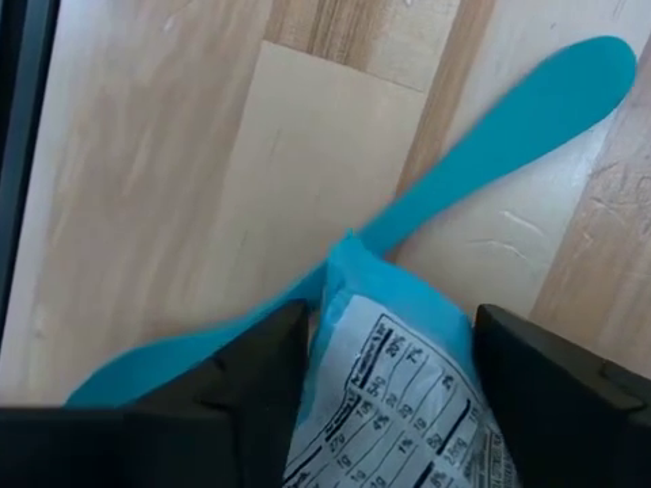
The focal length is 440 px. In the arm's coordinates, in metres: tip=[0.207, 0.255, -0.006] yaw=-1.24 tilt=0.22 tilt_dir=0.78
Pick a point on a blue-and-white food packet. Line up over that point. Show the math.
Blue-and-white food packet: at (396, 429)
Going straight down, the gripper lands at: (395, 320)
Gap right in the picture ~ 0.001 m
Gap up in the picture ~ -0.013 m
Picture right, in the arm's axes = (cos(yaw), sin(yaw)) = (cos(-1.24), sin(-1.24)) = (0.325, -0.946)
Picture up, in the arm's axes = (-sin(yaw), cos(yaw)) = (0.946, 0.325)
Move = gap right * picture right + gap up * picture up = 0.001 * (0.325, -0.946) + (-0.013) * (0.946, 0.325) = (-0.012, -0.005) m
Target = tip + move = (0.207, 0.255) + (-0.012, -0.005) = (0.195, 0.250) m
Distance to move = sqrt((-0.012)**2 + (-0.005)**2) = 0.013 m
Lined up to begin with (within 0.02 m)? 0.013 < 0.02, so yes
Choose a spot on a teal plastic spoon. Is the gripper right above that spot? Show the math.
Teal plastic spoon: at (574, 88)
Going straight down, the gripper lands at: (395, 320)
Gap right in the picture ~ 0.040 m
Gap up in the picture ~ 0.056 m
Picture right, in the arm's axes = (cos(yaw), sin(yaw)) = (cos(-1.24), sin(-1.24)) = (0.325, -0.946)
Picture up, in the arm's axes = (-sin(yaw), cos(yaw)) = (0.946, 0.325)
Move = gap right * picture right + gap up * picture up = 0.040 * (0.325, -0.946) + 0.056 * (0.946, 0.325) = (0.066, -0.020) m
Target = tip + move = (0.207, 0.255) + (0.066, -0.020) = (0.273, 0.235) m
Distance to move = sqrt(0.066**2 + (-0.020)**2) = 0.069 m
Lined up (within 0.02 m)? 0.069 >= 0.02, so no
